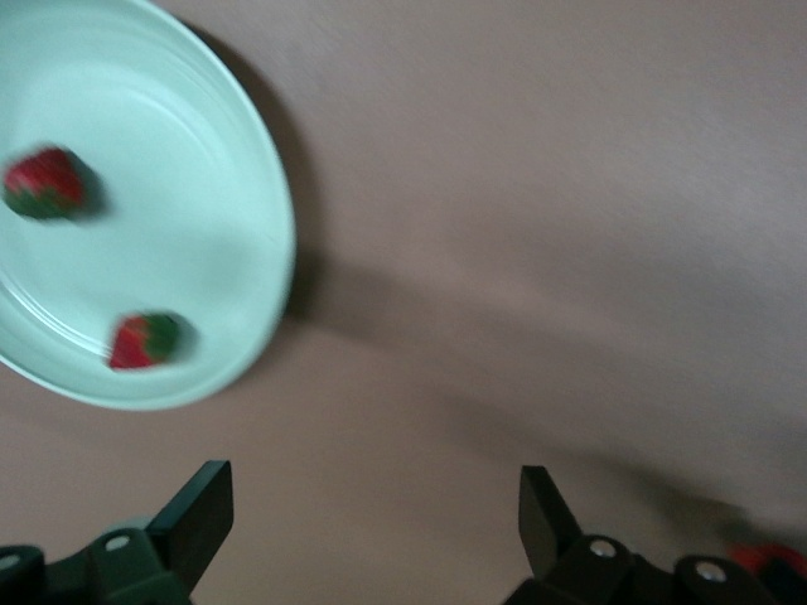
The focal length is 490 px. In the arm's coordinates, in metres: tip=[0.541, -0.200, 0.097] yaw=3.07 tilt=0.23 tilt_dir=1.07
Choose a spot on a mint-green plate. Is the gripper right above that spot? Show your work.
Mint-green plate: pixel (107, 81)
Where the gripper would land: (405, 368)
Offset right in the picture ~ -0.136 m
Offset up in the picture ~ 0.146 m
Picture right, in the arm's axes = (cos(yaw), sin(yaw)) = (cos(3.07), sin(3.07)) = (-0.997, 0.072)
Picture up, in the arm's axes = (-sin(yaw), cos(yaw)) = (-0.072, -0.997)
Move = offset right * picture right + offset up * picture up = -0.136 * (-0.997, 0.072) + 0.146 * (-0.072, -0.997) = (0.125, -0.155) m
Goal = tip + move = (0.541, -0.200) + (0.125, -0.155) = (0.666, -0.355) m
Distance to move = sqrt(0.125**2 + (-0.155)**2) = 0.199 m
Lined up (within 0.02 m)? 0.199 >= 0.02, so no
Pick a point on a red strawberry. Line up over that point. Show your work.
Red strawberry: pixel (43, 188)
Where the gripper would land: (405, 368)
Offset right in the picture ~ -0.159 m
Offset up in the picture ~ 0.099 m
Picture right, in the arm's axes = (cos(yaw), sin(yaw)) = (cos(3.07), sin(3.07)) = (-0.997, 0.072)
Picture up, in the arm's axes = (-sin(yaw), cos(yaw)) = (-0.072, -0.997)
Move = offset right * picture right + offset up * picture up = -0.159 * (-0.997, 0.072) + 0.099 * (-0.072, -0.997) = (0.151, -0.110) m
Goal = tip + move = (0.541, -0.200) + (0.151, -0.110) = (0.692, -0.310) m
Distance to move = sqrt(0.151**2 + (-0.110)**2) = 0.187 m
Lined up before the move (within 0.02 m)? 0.187 >= 0.02, so no
